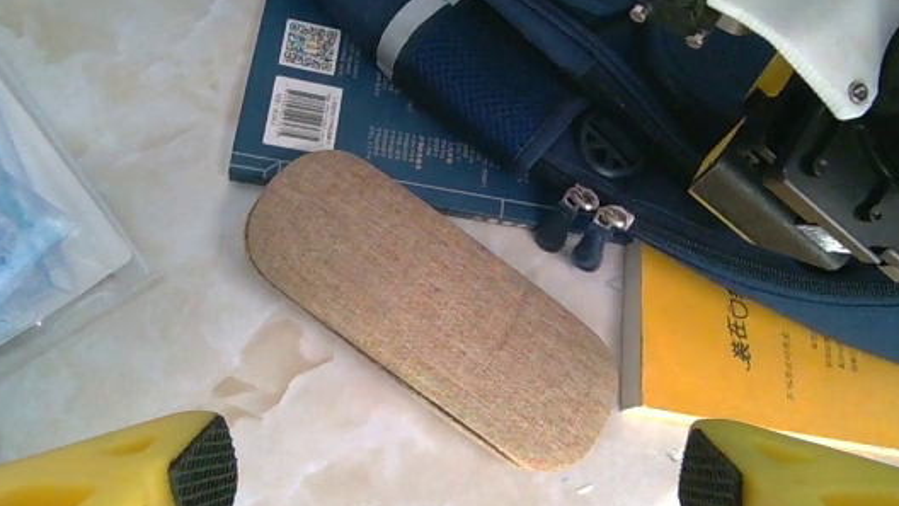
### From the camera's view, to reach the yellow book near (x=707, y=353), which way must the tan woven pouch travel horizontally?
Right

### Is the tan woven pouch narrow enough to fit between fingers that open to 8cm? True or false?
True

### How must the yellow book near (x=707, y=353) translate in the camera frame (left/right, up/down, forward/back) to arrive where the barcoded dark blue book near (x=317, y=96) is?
Left: 17.1cm; up: 11.3cm; forward: 0.4cm

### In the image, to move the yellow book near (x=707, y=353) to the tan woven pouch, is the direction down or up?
Up

